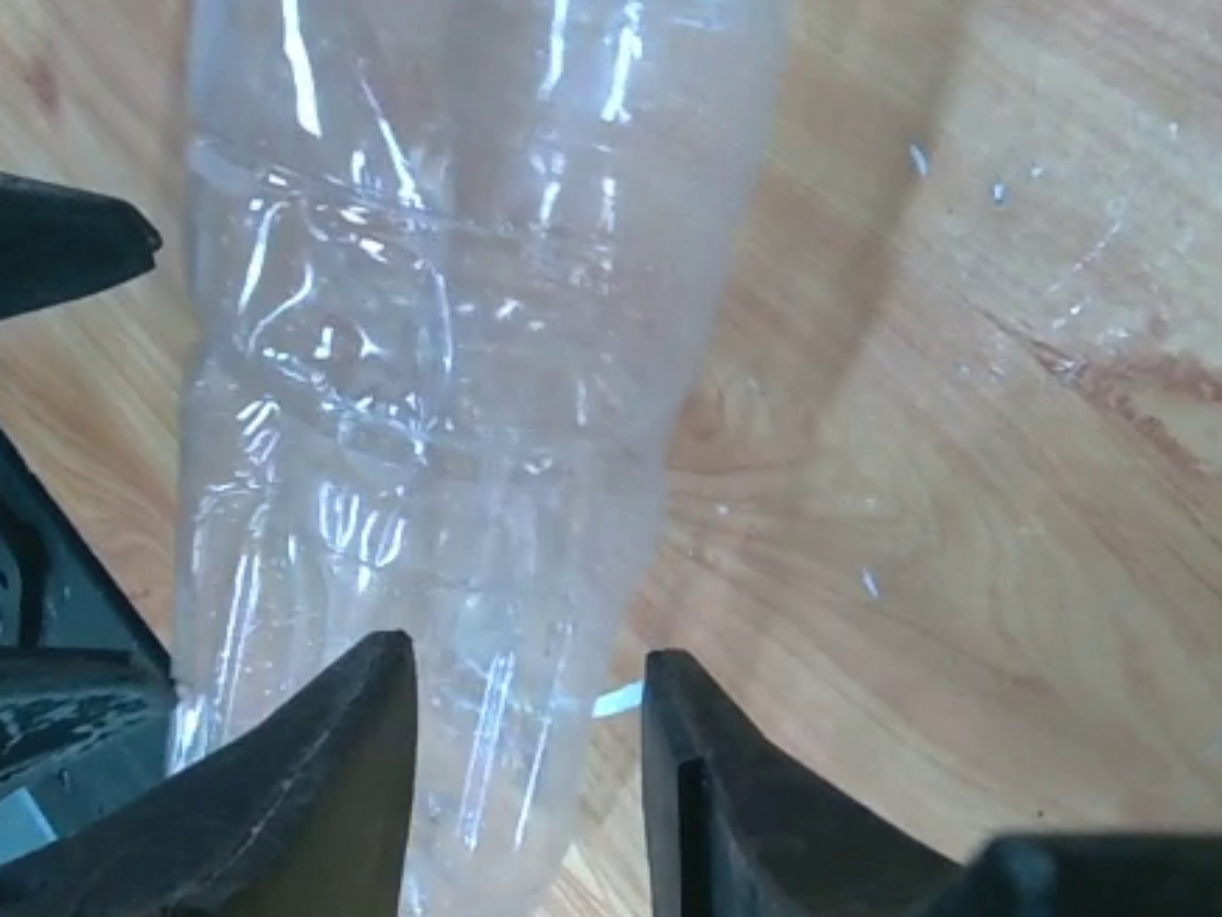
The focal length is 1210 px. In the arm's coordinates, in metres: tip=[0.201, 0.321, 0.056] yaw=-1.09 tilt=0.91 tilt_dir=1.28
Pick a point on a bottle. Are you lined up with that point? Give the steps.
Bottle: pixel (491, 18)
Spot straight below the gripper: (724, 577)
Offset right in the image ≈ -0.038 m
Offset up in the image ≈ 0.079 m
Image right, in the arm's axes = (cos(yaw), sin(yaw)) = (cos(-1.09), sin(-1.09)) = (0.462, -0.887)
Image up, in the arm's axes = (-sin(yaw), cos(yaw)) = (0.887, 0.462)
Move = offset right * image right + offset up * image up = -0.038 * (0.462, -0.887) + 0.079 * (0.887, 0.462) = (0.053, 0.070) m
Target = tip + move = (0.201, 0.321) + (0.053, 0.070) = (0.254, 0.391) m
Length of the move = sqrt(0.053^2 + 0.070^2) = 0.088 m
Lined up (within 0.02 m)? 0.088 >= 0.02, so no
